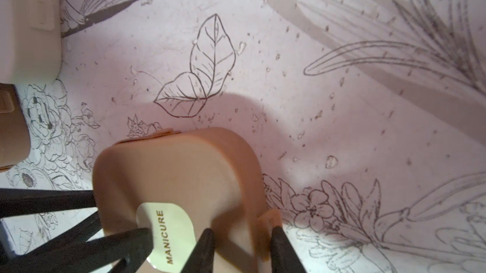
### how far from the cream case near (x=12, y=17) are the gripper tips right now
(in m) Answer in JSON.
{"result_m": 0.204}

